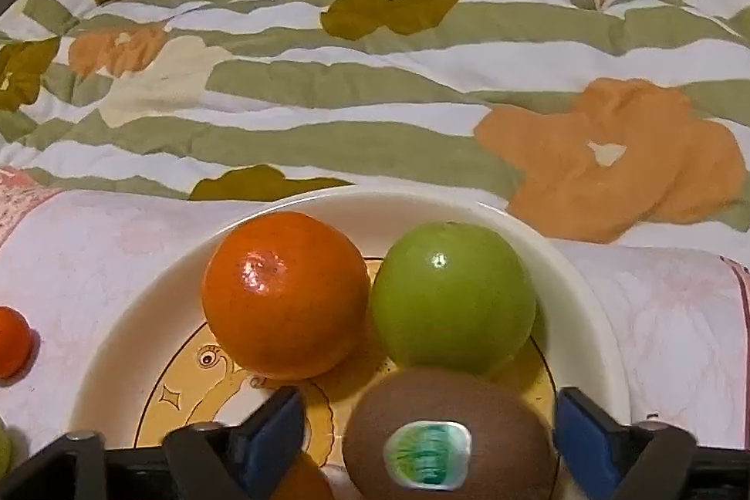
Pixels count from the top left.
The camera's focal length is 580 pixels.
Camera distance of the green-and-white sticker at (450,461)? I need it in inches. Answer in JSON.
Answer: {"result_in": 5.0}
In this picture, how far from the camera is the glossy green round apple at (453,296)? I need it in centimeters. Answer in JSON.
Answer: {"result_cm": 17.5}
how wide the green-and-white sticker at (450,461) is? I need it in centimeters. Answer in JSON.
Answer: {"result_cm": 2.0}
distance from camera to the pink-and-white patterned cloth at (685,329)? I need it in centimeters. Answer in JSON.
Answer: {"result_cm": 20.3}
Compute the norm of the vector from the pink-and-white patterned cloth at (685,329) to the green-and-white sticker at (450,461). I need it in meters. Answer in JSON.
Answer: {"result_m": 0.123}
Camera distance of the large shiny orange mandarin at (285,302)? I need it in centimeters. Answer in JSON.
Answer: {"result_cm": 18.9}
